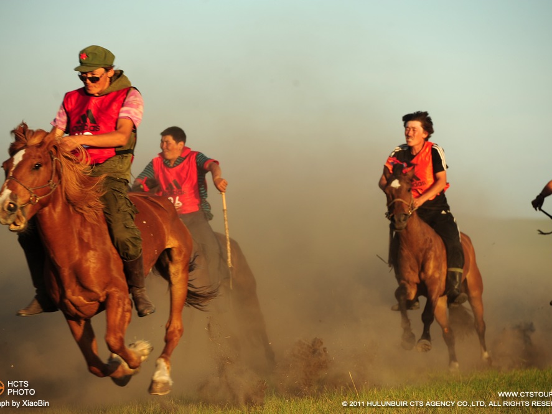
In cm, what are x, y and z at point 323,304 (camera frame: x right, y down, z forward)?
(92, 188, 3074)

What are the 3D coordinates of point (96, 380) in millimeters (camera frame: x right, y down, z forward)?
(-2570, 2481, 22680)

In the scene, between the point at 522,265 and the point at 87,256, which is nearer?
the point at 87,256

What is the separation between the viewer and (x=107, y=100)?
15.7m

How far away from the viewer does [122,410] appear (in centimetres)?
1817

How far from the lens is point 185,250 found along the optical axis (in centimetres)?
1790

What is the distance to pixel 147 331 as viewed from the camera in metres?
25.8

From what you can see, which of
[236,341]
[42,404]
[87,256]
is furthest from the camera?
[236,341]

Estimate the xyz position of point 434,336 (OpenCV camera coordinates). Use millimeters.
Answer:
(3080, 2512, 30822)

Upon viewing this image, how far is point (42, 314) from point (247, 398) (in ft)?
34.9

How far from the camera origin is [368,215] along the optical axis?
50290mm

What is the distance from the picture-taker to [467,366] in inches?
1005

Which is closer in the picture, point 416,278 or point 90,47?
point 90,47

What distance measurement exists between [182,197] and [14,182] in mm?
12612

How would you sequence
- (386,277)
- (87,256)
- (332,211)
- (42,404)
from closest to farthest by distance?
(87,256)
(42,404)
(386,277)
(332,211)

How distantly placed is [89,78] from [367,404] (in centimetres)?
465

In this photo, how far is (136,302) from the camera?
15.8m

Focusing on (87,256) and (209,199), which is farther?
(209,199)

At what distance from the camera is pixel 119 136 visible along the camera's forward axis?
15199 mm

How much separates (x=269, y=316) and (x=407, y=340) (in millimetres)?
7509

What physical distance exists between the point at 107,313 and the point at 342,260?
1018 inches

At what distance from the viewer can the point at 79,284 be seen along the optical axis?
48.0 ft

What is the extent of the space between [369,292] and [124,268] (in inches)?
670
